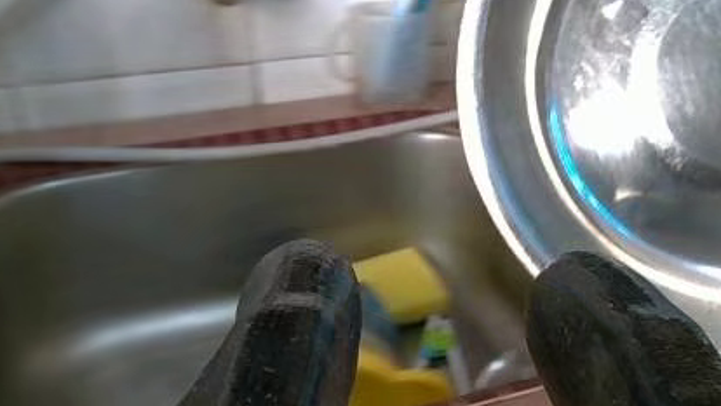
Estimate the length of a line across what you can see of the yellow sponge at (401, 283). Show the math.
Real size ≈ 6.4 cm
Edges: (391, 252), (415, 322)
Size in the image = √((415 − 391)² + (322 − 252)²) = 74 px
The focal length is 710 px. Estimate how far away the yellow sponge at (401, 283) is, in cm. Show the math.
Depth = focal length × real size / size in the image = 710 × 6.4 / 74 = 61.4 cm
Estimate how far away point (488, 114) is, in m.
0.182
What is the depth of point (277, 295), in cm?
8.3
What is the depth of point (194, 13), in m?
0.558
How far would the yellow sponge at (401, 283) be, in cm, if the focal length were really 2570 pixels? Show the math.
Depth = focal length × real size / size in the image = 2570 × 6.4 / 74 = 222.3 cm
